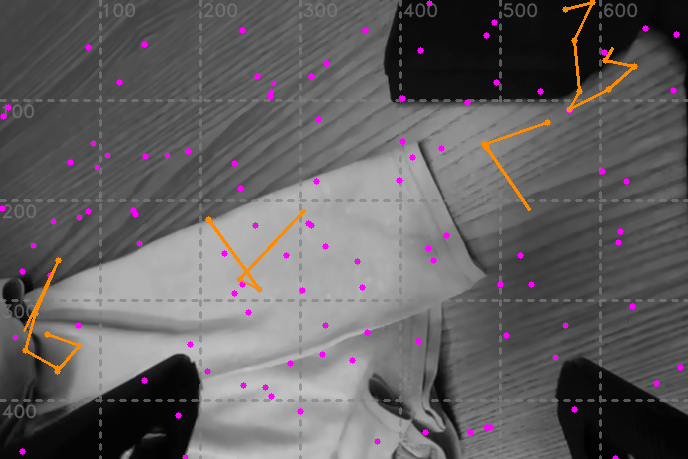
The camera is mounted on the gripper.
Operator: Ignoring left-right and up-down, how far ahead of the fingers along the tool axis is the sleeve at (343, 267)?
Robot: 0.150 m
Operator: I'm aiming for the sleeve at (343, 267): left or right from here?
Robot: left
